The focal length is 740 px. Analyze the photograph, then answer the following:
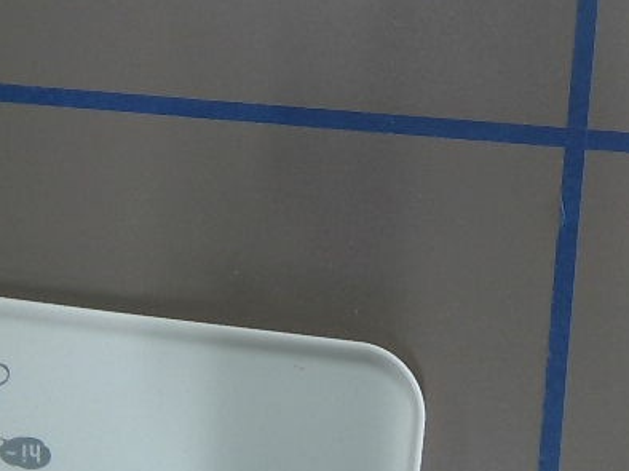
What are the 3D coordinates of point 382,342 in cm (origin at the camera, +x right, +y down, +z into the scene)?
(3.5, 5.5, 37.8)

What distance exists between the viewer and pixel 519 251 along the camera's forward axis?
37.0cm

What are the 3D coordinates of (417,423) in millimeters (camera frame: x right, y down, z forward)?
(51, 93, 367)

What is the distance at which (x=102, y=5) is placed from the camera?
40.5 centimetres

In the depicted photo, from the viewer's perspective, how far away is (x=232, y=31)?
0.395 metres

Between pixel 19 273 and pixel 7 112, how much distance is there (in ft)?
0.293

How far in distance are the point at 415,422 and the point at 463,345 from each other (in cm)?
4.5

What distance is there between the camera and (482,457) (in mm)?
369

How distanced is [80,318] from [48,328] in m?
0.019

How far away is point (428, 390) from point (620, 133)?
0.162 meters

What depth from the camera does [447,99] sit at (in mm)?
377

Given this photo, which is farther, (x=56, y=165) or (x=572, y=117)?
(x=56, y=165)

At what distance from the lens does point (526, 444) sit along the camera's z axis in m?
0.366

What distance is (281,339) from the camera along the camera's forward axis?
0.379m

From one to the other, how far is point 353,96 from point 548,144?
10.3cm

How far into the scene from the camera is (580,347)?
364 mm

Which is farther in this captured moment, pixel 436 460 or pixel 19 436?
pixel 19 436

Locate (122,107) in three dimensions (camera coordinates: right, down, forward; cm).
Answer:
(-10.4, -6.9, 40.2)

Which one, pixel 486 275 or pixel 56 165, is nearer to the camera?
pixel 486 275

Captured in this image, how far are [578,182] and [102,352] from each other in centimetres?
26.1

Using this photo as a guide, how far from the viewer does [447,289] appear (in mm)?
374
